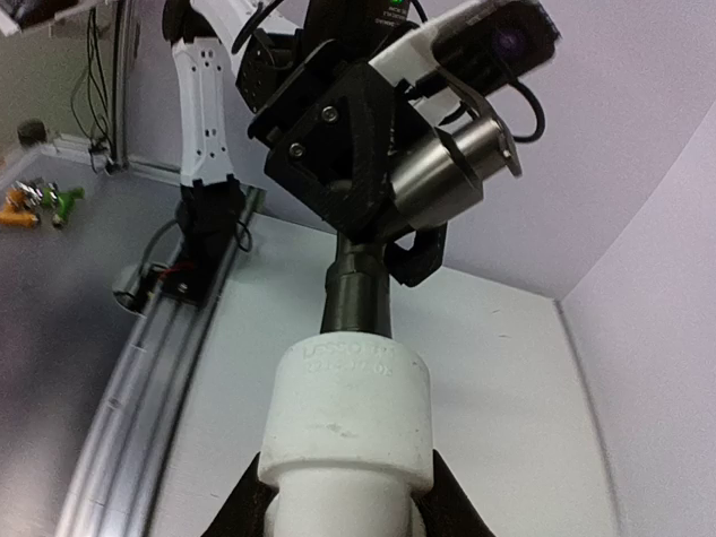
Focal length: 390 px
> Estimate the distance between the camera and the white fitting @ (351, 416). Give it in mm. Roughly is fine. Just the number.
67
> What's the camera's distance to the dark faucet stem @ (356, 294) (mm)? Roughly is fine. Just the number.
101
> What's the depth of the spot at pixel (189, 442) in this frame (mm)? Roughly is fine. Just the number.
398
> What's the spatial distance between the dark faucet stem @ (356, 294) and the white fitting @ (351, 416) (mm)? Roughly is fine. Just the number.
40
> Tell me the distance from the viewpoint to the spot at pixel (479, 184). Give it in mm. Roughly is fine. Just the number.
116
> Which sits closer to the camera, the spot at pixel (346, 65) or the spot at pixel (500, 131), in this frame?
spot at pixel (500, 131)
> Which is further off, the spot at pixel (287, 157) or the spot at pixel (189, 477)?
spot at pixel (189, 477)
